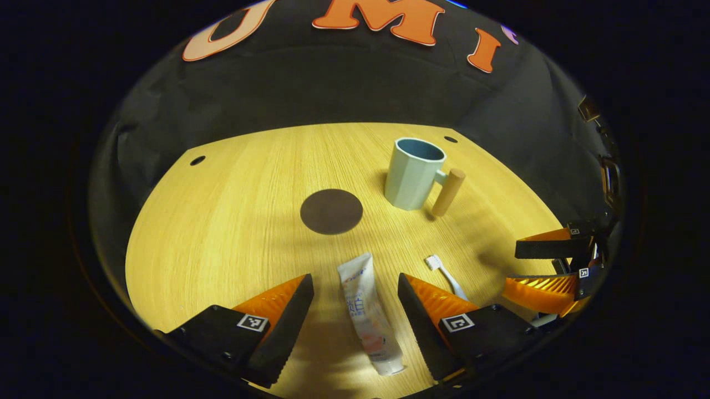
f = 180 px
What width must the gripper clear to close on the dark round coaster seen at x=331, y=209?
10.5 centimetres
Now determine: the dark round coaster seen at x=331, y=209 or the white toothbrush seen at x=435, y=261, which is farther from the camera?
the dark round coaster
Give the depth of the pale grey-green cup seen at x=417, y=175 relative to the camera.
24.4 centimetres
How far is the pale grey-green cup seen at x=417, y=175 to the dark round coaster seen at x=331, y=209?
15.4 centimetres
